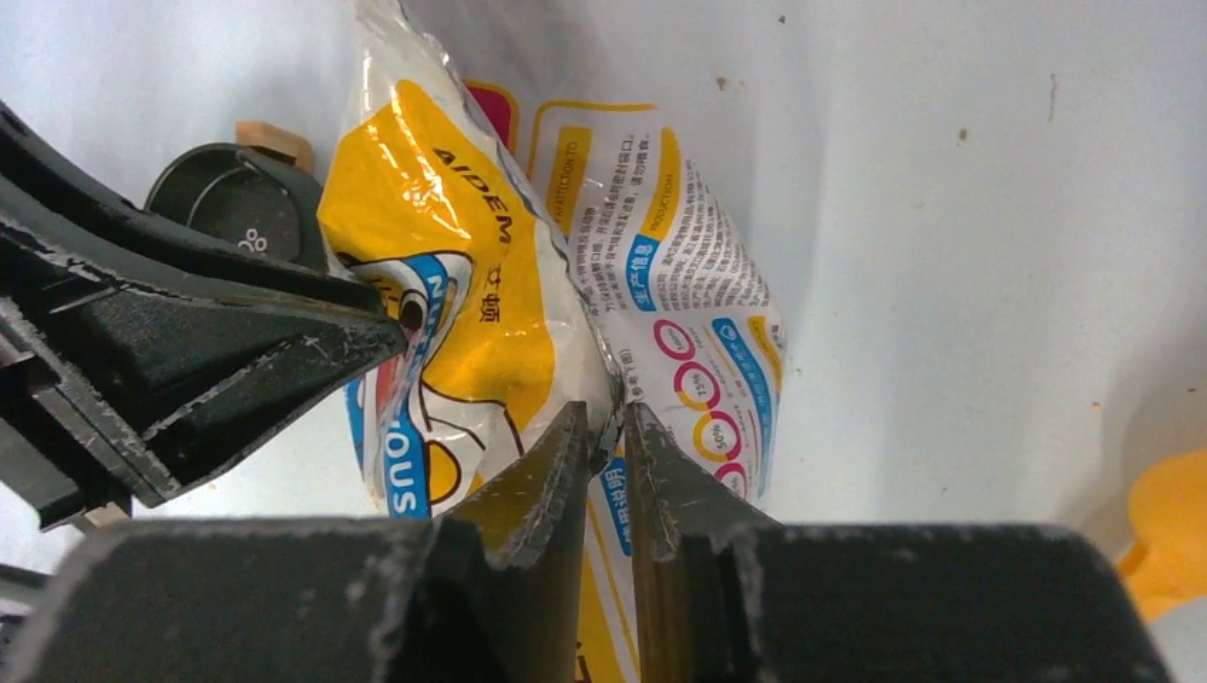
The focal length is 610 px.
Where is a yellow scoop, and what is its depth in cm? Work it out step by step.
Position in the image: (1163, 568)
Opposite edges: (1162, 463), (1162, 613)
Apparent span = 613 - 463 = 150 px
Actual span: about 7.0 cm
Distance from the camera = focal length * actual span / apparent span = 610 * 7.0 / 150 = 28.5 cm
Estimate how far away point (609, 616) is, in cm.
15.8
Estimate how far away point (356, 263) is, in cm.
20.4
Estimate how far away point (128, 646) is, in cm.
3.1
